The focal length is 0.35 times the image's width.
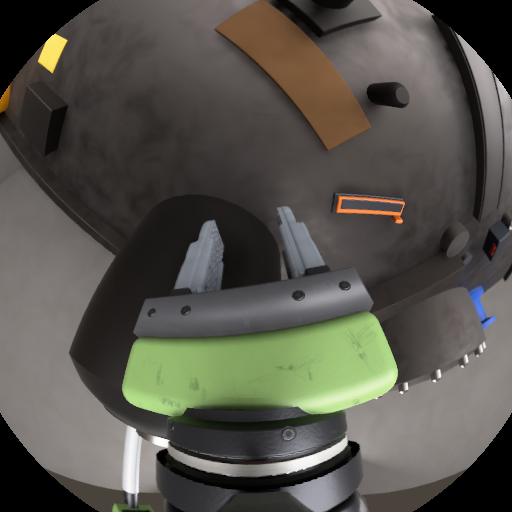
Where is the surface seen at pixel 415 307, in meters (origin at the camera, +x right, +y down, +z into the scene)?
(0.357, 0.115, 0.282)

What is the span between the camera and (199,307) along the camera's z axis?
2.57 inches

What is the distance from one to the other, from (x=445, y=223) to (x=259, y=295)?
14.84 inches

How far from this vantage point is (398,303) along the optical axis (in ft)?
0.914

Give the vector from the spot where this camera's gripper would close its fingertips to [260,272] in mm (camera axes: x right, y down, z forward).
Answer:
(11, 41, 35)

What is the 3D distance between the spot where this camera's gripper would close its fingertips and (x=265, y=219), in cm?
9.4

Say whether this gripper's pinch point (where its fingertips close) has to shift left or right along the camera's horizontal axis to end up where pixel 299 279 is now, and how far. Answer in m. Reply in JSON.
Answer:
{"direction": "right", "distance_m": 0.023}

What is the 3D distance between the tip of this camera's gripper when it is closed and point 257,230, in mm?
73

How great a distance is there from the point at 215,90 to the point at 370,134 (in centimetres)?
17.0

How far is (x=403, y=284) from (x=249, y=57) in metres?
0.440

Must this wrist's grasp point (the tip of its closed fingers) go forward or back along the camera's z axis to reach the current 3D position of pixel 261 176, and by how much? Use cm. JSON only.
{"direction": "forward", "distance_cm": 4.4}

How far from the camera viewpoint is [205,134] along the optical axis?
0.525 feet

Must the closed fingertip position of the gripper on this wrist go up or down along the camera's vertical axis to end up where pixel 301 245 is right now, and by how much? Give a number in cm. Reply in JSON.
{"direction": "down", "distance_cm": 1.8}

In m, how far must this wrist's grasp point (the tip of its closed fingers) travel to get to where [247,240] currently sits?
0.046

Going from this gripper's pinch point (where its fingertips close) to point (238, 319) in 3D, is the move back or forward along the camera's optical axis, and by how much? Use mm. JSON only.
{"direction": "back", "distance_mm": 93}

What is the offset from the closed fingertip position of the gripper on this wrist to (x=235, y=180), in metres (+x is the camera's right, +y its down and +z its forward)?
(-0.018, -0.066, 0.050)

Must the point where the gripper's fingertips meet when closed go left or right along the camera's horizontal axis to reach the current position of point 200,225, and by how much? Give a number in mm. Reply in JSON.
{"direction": "left", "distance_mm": 50}

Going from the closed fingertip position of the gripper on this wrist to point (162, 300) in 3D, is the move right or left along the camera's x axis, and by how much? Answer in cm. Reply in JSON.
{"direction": "left", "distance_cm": 3.5}

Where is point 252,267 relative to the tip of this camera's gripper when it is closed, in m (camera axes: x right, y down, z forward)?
(0.003, 0.035, 0.029)

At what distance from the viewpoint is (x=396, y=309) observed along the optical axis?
11.72 inches
